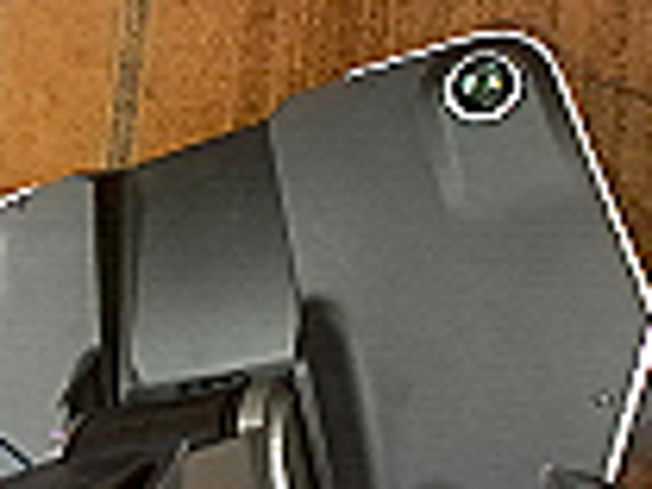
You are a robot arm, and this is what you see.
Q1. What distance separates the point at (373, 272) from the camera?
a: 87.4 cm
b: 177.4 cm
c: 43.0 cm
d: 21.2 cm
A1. c

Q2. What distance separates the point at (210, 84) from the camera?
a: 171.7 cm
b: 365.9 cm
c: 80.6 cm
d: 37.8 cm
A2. c

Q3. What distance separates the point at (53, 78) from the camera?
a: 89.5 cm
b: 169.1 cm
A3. a

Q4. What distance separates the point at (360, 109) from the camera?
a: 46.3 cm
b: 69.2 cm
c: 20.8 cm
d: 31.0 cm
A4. a

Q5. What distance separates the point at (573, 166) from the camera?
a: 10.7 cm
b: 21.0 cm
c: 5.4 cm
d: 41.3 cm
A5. d

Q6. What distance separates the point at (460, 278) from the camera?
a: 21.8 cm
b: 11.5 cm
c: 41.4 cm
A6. c

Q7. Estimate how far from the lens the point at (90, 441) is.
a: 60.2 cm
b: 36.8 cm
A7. b

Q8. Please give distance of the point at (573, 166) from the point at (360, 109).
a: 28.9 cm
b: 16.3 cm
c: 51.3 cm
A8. b

